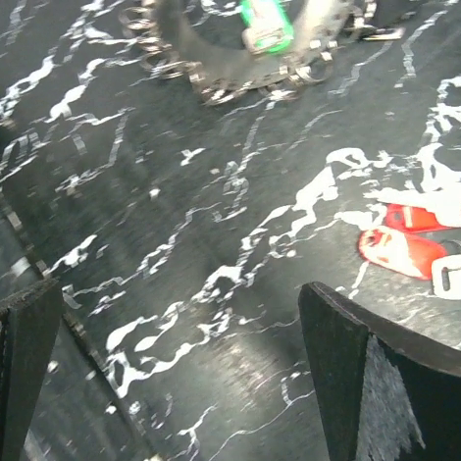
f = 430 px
Is the red key @ (403, 252) beyond where the jaws end up after a 6 in advance along their pointing direction? Answer yes or no. no
Under 4 in from my fingertips to the glossy green key @ (268, 33)? Answer yes or no. no
How should I move, left or right, to get my gripper in line with the red key @ (403, 252)? right
